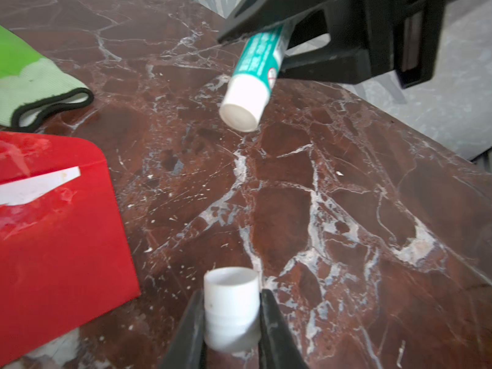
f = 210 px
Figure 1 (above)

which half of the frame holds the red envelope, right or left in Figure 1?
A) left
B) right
A
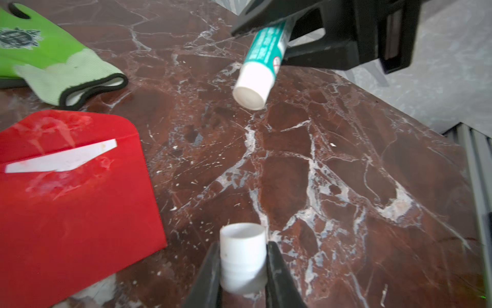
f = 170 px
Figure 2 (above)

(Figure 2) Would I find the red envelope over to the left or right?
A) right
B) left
B
